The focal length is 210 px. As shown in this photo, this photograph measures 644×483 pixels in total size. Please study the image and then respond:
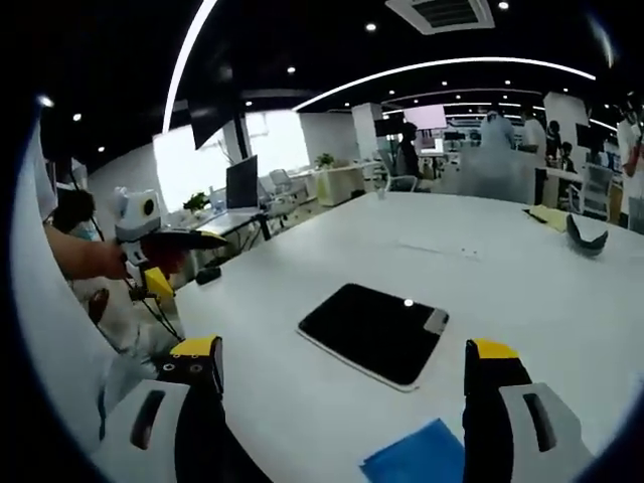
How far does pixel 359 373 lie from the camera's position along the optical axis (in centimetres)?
25.9

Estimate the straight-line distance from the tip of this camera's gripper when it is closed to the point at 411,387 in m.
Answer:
0.177

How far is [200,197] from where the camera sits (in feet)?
7.927

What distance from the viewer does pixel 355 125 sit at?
5814 mm

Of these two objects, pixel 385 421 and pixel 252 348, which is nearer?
pixel 385 421

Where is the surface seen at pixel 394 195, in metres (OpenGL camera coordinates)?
(0.340, 0.282, -1.134)

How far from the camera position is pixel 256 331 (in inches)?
14.71

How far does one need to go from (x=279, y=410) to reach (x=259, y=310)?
0.248 metres

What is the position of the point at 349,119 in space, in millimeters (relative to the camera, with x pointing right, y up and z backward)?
(495, 4069, -5930)

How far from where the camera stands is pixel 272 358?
307 mm

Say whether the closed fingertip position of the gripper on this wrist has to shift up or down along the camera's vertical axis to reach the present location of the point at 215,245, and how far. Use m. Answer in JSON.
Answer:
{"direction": "up", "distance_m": 0.057}

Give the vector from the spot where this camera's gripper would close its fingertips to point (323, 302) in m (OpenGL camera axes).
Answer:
(-0.033, -0.061, -0.299)

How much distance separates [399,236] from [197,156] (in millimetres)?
4549

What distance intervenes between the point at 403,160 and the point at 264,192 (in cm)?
198.7

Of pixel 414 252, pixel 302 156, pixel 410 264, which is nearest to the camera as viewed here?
pixel 410 264

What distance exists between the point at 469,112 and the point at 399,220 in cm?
677.4

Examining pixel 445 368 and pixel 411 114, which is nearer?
pixel 445 368

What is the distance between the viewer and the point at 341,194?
4.222m

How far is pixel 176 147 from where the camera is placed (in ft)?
10.169

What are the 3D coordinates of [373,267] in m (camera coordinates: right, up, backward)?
(0.097, -0.052, -0.512)

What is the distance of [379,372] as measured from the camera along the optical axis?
0.250m

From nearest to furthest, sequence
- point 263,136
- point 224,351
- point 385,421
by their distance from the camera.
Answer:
point 385,421, point 224,351, point 263,136

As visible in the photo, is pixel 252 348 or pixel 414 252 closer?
pixel 252 348

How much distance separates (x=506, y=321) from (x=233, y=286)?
64.7 cm

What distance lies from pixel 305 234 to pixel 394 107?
6.951m

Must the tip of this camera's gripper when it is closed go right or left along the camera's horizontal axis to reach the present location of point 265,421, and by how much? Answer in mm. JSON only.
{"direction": "left", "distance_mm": 104}

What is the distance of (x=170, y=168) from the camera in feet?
10.211
